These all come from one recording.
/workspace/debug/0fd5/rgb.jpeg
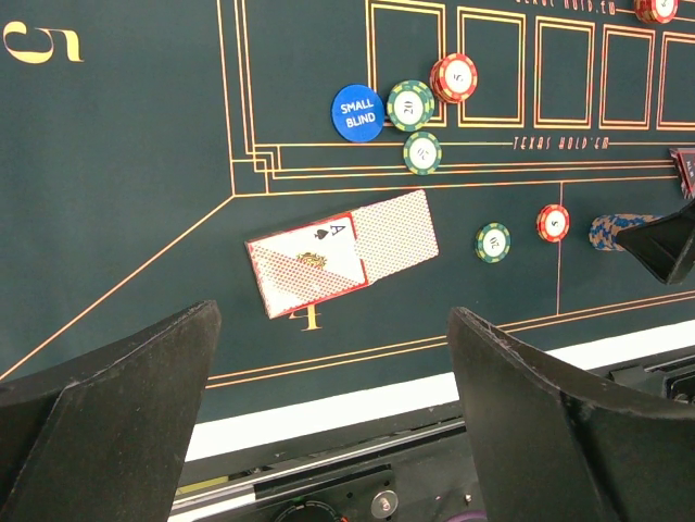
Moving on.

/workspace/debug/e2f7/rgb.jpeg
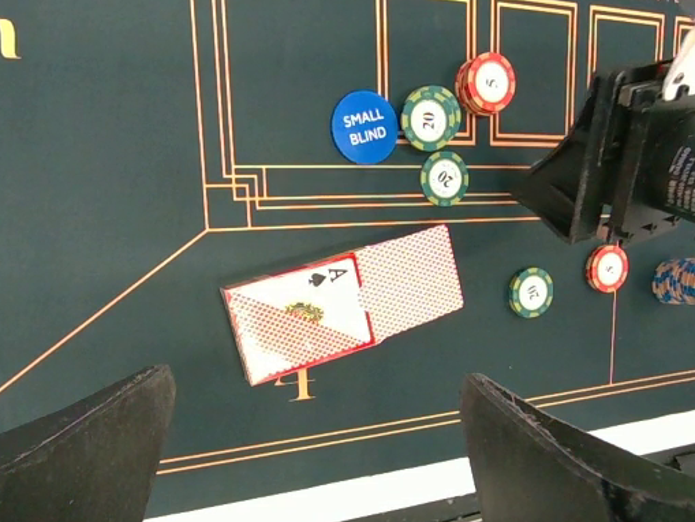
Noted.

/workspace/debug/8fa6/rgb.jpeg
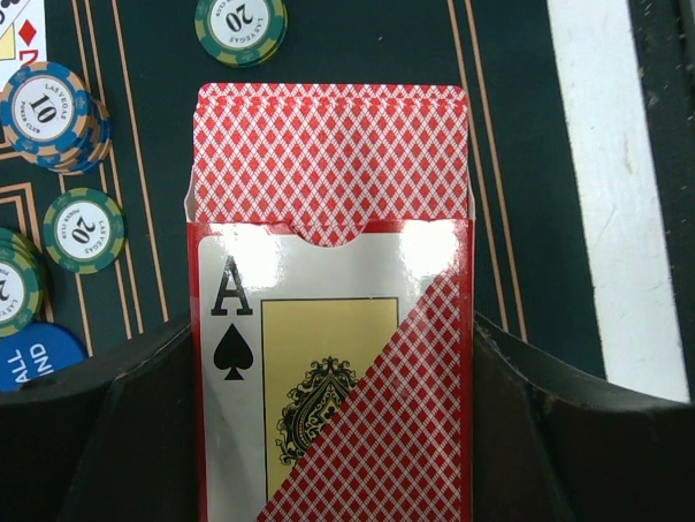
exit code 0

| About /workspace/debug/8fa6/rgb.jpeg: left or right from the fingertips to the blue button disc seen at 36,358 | Left |
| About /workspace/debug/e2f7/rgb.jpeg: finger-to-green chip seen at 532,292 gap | 33 centimetres |
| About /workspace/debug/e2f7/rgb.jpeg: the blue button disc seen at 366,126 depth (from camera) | 37 centimetres |
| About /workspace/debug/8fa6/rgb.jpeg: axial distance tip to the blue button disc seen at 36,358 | 1 centimetre |
